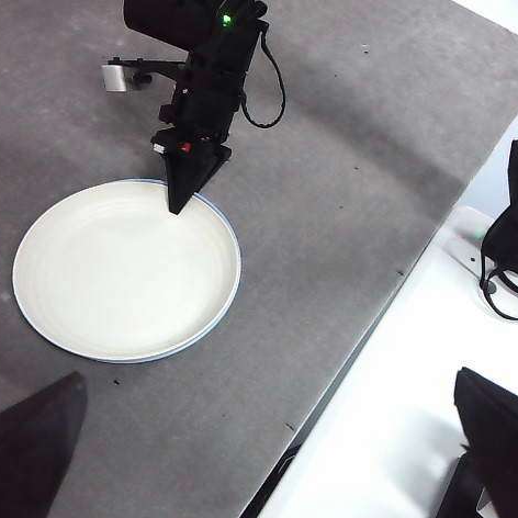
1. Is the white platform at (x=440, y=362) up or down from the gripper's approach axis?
down
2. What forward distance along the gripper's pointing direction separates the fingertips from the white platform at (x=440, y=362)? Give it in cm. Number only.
33.7
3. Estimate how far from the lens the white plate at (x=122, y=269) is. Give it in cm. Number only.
50.1
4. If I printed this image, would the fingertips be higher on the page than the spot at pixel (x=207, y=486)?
yes
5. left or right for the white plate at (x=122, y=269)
left
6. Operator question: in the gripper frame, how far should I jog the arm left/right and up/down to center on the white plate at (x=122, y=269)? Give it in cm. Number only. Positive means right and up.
-15.2, -11.0
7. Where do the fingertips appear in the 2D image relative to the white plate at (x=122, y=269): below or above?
below
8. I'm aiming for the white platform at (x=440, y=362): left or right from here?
right
